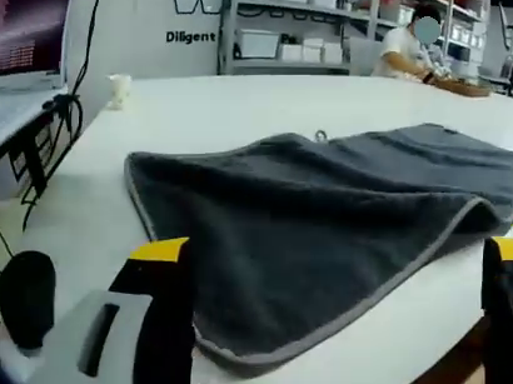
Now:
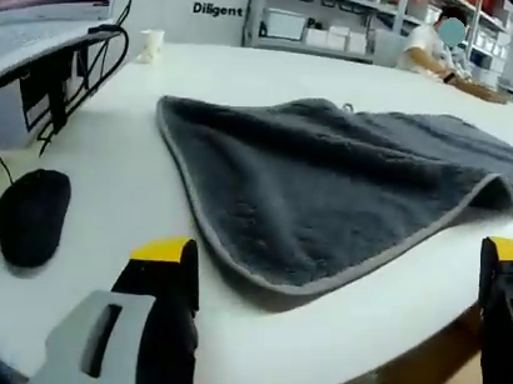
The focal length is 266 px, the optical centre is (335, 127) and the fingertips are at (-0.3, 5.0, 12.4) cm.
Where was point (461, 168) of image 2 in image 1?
[438, 198]
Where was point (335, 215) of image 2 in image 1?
[303, 272]
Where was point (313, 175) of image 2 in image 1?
[281, 229]
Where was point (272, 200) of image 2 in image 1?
[238, 263]
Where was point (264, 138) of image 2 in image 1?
[230, 193]
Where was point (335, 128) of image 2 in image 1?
[306, 165]
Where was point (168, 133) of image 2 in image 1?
[137, 196]
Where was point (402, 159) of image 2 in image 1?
[372, 199]
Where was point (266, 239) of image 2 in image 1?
[234, 307]
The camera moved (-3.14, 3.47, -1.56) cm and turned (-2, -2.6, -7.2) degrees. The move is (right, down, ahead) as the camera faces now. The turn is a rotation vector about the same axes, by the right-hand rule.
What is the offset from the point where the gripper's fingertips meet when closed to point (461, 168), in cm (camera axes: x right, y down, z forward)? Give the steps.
Match in image 1: (438, 198)
Lens distortion: too large to triangulate
Depth by eye ≈ 26.4 cm
Right of the camera ≈ 13.6 cm
Down from the camera ≈ 4.5 cm
Offset = (right, down, depth) - fingertips = (13.6, 4.5, 26.4) - (-0.3, 5.0, 12.4) = (13.9, -0.5, 14.0) cm
Between the fingers? no
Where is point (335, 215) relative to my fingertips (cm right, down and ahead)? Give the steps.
Match in image 1: (303, 272)
Lens distortion: too large to triangulate
Depth by eye ≈ 21.2 cm
Right of the camera ≈ 0.0 cm
Down from the camera ≈ 7.4 cm
Offset = (right, down, depth) - fingertips = (0.0, 7.4, 21.2) - (-0.3, 5.0, 12.4) = (0.3, 2.4, 8.8) cm
Between the fingers? no
